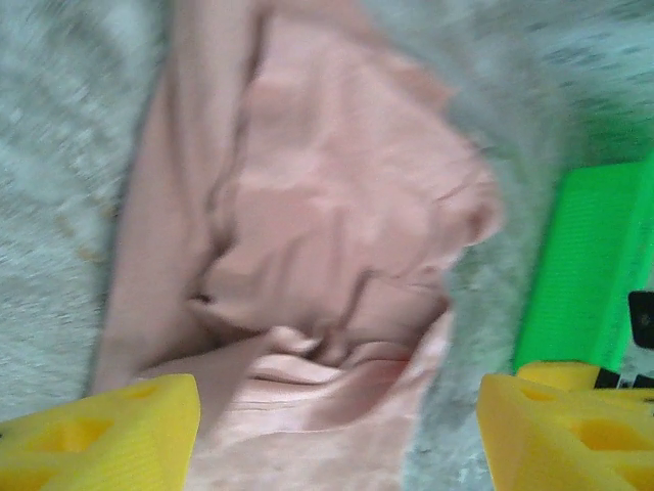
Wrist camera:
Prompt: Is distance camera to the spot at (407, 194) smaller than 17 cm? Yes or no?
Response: No

